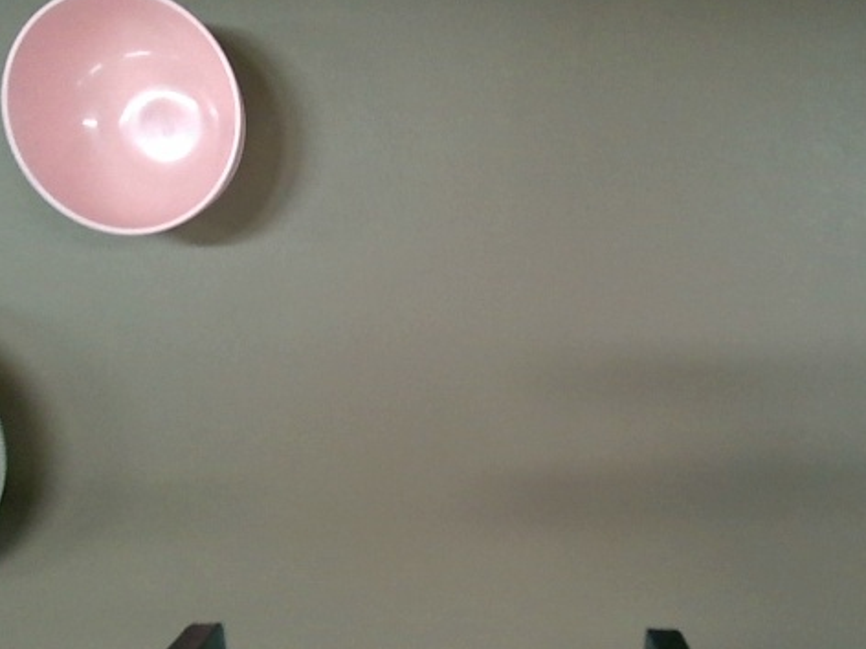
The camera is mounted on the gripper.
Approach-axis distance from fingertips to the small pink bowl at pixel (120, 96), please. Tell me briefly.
About 301 mm along the axis.
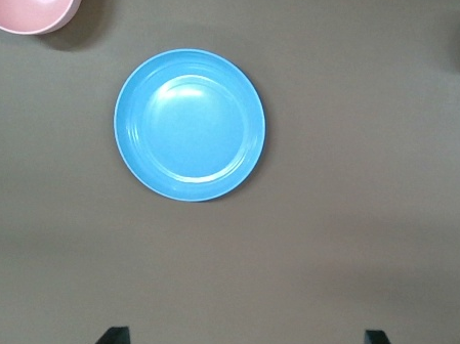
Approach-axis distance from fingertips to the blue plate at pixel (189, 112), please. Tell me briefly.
About 391 mm along the axis.
